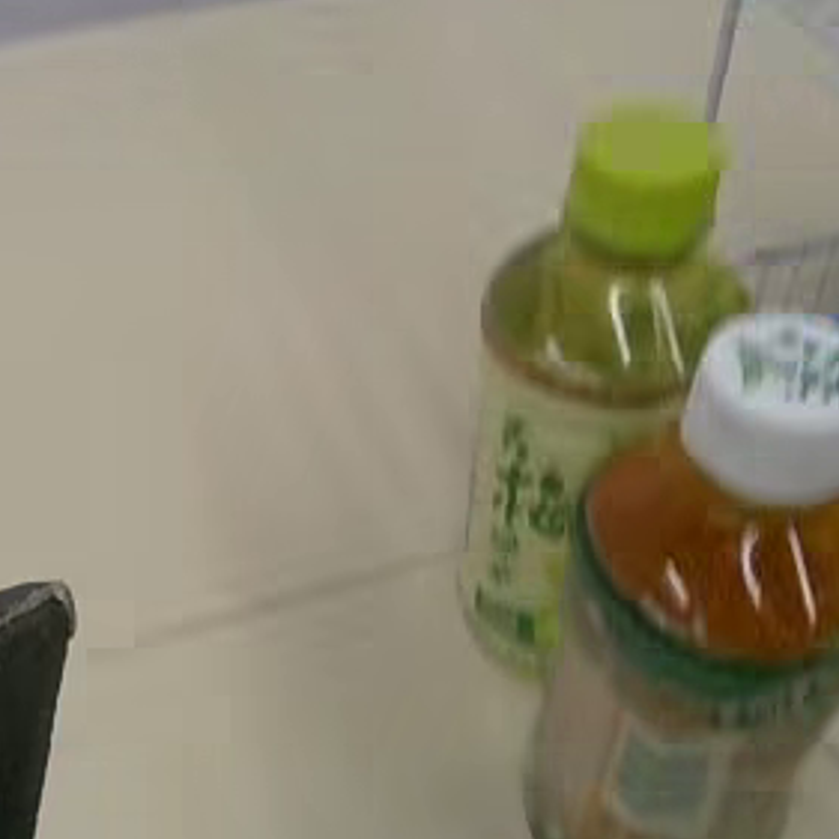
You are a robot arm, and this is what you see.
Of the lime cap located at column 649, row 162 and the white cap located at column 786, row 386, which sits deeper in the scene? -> lime cap
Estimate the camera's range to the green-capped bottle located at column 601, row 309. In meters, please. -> 0.247
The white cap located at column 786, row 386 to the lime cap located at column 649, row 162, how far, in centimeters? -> 6.8
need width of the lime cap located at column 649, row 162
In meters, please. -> 0.028
